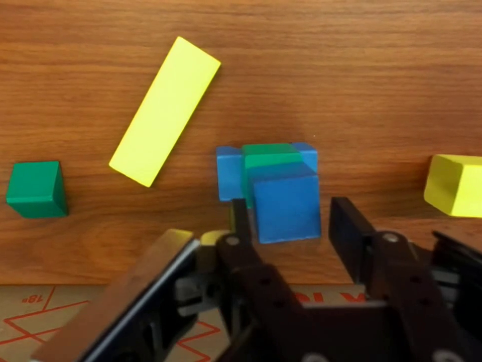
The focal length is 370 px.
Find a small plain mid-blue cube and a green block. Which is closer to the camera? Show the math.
Small plain mid-blue cube: pixel (284, 182), depth ≈ 16.2 cm
Green block: pixel (36, 199), depth ≈ 22.7 cm
Depths: 16.2 < 22.7
Closer: small plain mid-blue cube
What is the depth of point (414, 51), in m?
0.23
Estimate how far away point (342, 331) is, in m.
0.09
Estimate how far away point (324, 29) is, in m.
0.23
